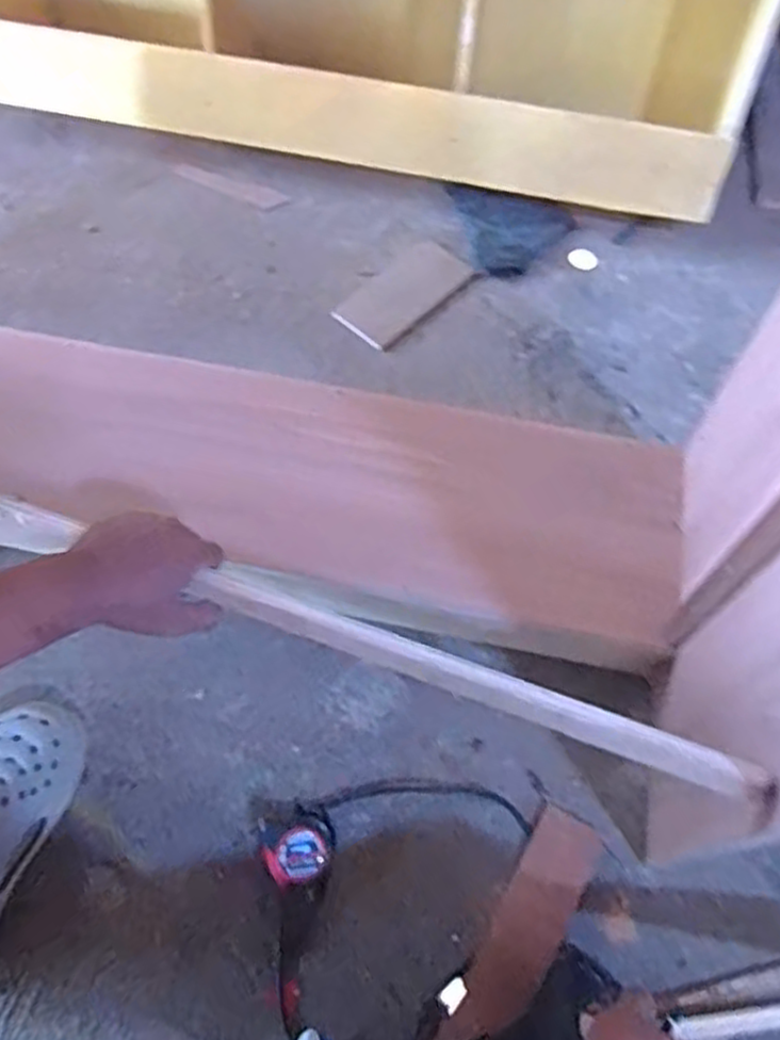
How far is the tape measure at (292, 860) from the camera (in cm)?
78.8
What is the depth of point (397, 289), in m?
1.169
